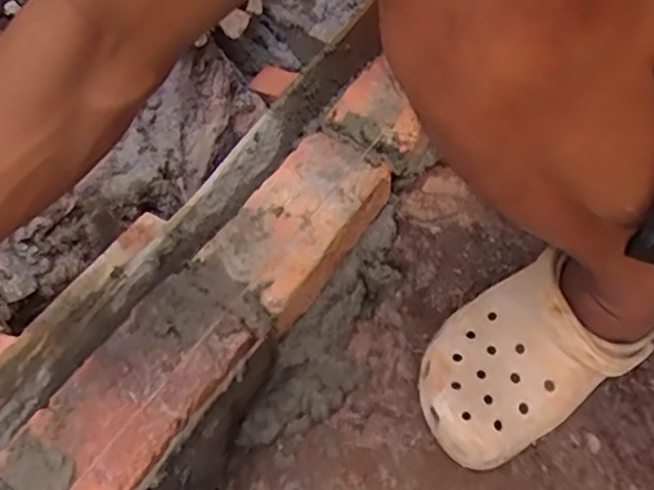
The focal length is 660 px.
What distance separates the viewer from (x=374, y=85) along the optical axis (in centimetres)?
66.9

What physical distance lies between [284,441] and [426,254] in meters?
0.212

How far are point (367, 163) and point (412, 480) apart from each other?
11.10 inches

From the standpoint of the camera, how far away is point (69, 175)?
0.377 meters

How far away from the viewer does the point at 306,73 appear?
2.228 feet

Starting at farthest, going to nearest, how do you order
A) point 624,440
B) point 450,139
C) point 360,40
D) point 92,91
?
point 360,40 → point 624,440 → point 92,91 → point 450,139

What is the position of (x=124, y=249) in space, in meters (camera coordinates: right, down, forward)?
(-0.181, 0.004, 0.585)

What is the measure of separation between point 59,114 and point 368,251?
34.3 cm

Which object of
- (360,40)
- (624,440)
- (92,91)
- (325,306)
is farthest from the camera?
(360,40)

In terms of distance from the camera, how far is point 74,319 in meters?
0.551

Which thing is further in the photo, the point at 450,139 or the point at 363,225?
the point at 363,225

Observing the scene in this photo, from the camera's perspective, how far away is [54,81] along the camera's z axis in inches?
13.36

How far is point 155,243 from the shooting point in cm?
58.2

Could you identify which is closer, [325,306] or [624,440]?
[624,440]

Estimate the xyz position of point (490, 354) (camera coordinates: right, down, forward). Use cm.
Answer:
(12.5, 8.3, 51.3)

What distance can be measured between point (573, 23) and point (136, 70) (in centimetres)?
25.3

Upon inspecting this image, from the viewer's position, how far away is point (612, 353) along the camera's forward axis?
1.580 feet

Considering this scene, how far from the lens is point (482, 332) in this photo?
0.525 meters

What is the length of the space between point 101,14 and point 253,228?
0.918ft

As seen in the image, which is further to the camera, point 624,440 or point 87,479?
point 624,440

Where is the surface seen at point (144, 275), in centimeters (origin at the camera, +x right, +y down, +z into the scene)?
(-16.0, 2.7, 57.7)

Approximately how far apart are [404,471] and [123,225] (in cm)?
46.0

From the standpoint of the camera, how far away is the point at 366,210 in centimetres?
61.3
